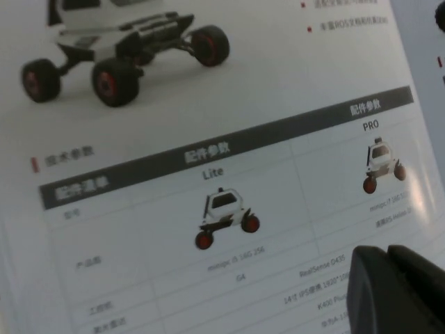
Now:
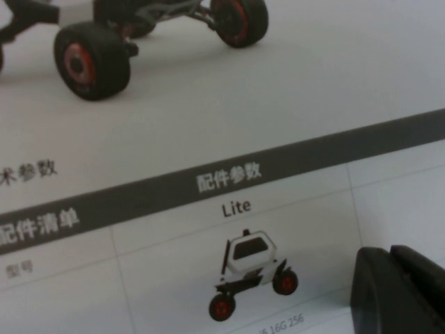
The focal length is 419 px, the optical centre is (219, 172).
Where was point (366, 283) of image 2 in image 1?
on the gripper
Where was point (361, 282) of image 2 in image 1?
on the gripper
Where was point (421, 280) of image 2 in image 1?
on the gripper
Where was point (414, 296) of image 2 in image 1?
on the gripper
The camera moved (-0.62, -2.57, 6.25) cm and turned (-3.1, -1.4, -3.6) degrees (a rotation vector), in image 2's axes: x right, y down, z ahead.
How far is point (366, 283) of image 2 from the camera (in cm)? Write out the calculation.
Match in image 1: it moves with the camera, so can't triangulate
Estimated depth: about 10.0 cm
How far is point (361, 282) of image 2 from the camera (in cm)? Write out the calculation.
Match in image 1: it moves with the camera, so can't triangulate
Estimated depth: about 10.6 cm
